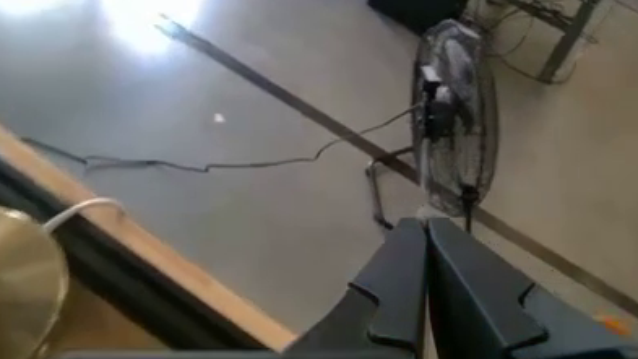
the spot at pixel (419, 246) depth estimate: 0.09 m
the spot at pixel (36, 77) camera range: 1.63 m
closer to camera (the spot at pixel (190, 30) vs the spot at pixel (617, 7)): The spot at pixel (190, 30)
